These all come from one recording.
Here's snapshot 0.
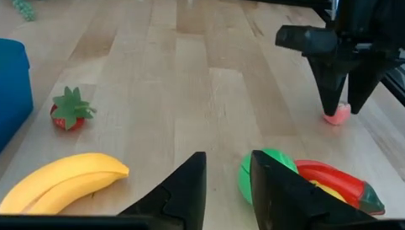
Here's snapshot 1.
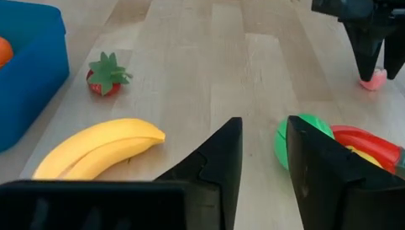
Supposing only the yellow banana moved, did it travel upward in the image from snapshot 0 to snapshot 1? Yes
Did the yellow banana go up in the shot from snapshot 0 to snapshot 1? Yes
